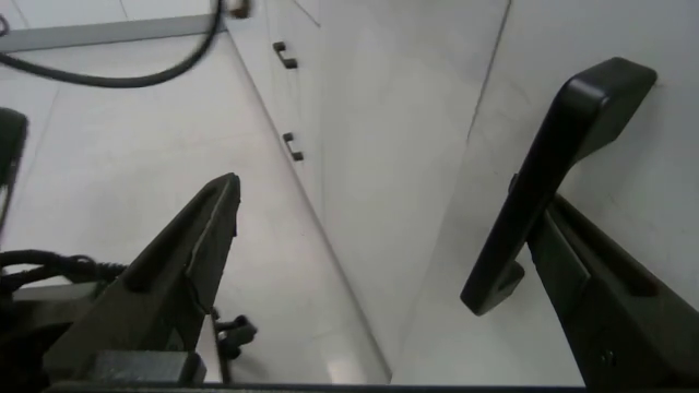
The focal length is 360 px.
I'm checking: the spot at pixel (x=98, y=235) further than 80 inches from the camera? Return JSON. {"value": false}
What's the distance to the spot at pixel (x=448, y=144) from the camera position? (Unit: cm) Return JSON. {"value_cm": 28.5}
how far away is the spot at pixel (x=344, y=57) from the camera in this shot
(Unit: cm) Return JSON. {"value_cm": 45.8}
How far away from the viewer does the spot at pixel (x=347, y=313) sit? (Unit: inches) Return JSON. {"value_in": 30.9}
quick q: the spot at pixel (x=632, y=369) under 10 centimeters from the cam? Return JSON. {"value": true}
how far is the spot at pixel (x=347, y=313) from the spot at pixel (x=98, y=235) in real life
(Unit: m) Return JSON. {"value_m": 0.698}
